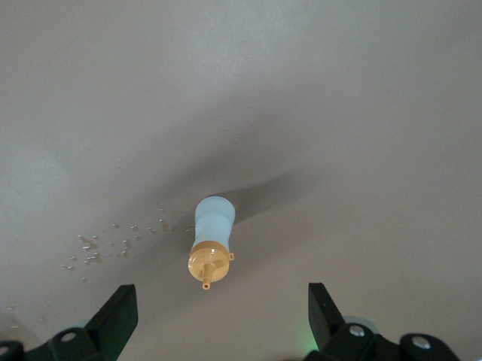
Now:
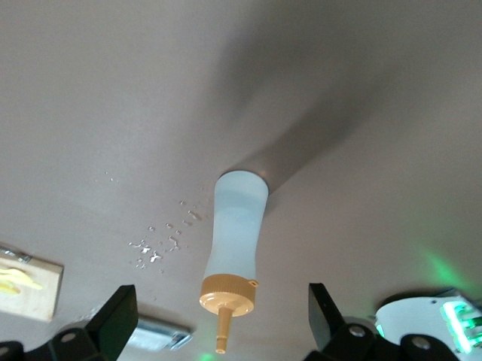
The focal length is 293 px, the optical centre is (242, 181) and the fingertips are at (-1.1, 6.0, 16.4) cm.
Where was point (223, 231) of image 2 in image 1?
[206, 223]
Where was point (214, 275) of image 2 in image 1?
[204, 241]
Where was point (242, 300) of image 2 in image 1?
[224, 261]
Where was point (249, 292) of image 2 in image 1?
[228, 259]
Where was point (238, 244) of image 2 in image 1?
[219, 231]
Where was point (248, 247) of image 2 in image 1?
[225, 235]
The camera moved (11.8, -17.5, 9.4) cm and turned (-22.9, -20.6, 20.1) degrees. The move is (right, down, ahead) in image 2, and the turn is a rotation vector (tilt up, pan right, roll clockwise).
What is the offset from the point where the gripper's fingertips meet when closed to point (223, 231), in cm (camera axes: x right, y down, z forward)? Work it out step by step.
In image 1: (206, 223)
Lens distortion: small
Without the rotation = (206, 223) rotated by (22.9, 20.6, -20.1) degrees = (308, 96)
Parallax in y = 96 - 231 = -135 px
Pixels from centre = 96 - 181 = -85 px
Depth = (focal length × move down - pixels from centre × move ahead) / parallax = (293 × (-17.5) - (-85) × 9.4) / (-135) = (-5127.5 - (-799)) / (-135) = -4328.5 / (-135) = 32.1 cm
Right of the camera = (x - centre x) × depth / focal length = (223 - 242) × 32.1 / 293 = -2.1 cm
Down from the camera = (y - centre y) × depth / focal length = (231 - 181) × 32.1 / 293 = 5.5 cm
Offset = (right, down, depth) - fingertips = (-2.1, 5.5, 32.1) - (-1.1, 6.0, 16.4) = (-1.0, -0.5, 15.7) cm
Between the fingers? no
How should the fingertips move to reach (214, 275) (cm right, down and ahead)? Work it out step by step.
In image 1: (204, 241)
Lens distortion: small
Without the rotation = (204, 241) rotated by (22.9, 20.6, -20.1) degrees = (312, 114)
Parallax in y = 114 - 275 = -161 px
Pixels from centre = 114 - 181 = -67 px
Depth = (focal length × move down - pixels from centre × move ahead) / parallax = (293 × (-17.5) - (-67) × 9.4) / (-161) = (-5127.5 - (-629.8)) / (-161) = -4497.7 / (-161) = 27.9 cm
Right of the camera = (x - centre x) × depth / focal length = (214 - 242) × 27.9 / 293 = -2.7 cm
Down from the camera = (y - centre y) × depth / focal length = (275 - 181) × 27.9 / 293 = 9.0 cm
Offset = (right, down, depth) - fingertips = (-2.7, 9.0, 27.9) - (-1.1, 6.0, 16.4) = (-1.6, 3.0, 11.5) cm
Between the fingers? no
